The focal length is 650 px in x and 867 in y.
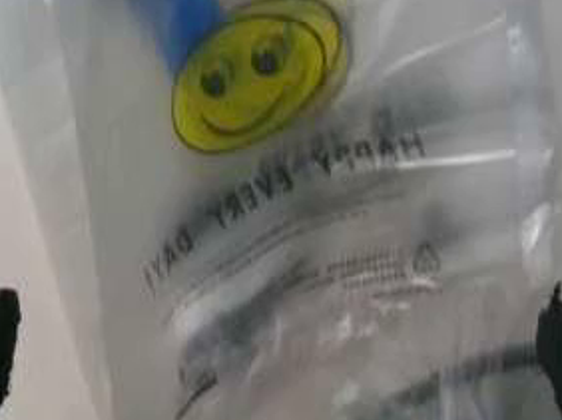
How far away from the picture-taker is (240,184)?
17.04 inches

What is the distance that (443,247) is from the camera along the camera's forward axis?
445mm

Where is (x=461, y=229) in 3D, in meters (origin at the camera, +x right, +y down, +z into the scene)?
(0.117, 0.011, 0.441)

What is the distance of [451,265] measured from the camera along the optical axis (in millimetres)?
447

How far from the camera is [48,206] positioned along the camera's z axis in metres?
0.358

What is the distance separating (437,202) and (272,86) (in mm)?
122

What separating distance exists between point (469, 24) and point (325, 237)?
13.3 cm

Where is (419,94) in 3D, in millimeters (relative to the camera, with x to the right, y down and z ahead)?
(85, -53, 426)

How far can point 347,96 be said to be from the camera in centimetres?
43.0

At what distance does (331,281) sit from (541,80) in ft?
0.530

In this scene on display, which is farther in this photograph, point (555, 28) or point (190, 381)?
point (555, 28)

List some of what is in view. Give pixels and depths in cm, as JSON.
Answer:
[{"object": "hanging bag", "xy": [258, 88], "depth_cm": 42.6}]

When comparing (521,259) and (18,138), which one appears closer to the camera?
(18,138)

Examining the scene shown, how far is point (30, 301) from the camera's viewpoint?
0.419 m

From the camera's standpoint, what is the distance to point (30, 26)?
1.102ft

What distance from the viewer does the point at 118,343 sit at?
0.374 m

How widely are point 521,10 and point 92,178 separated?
0.874 ft
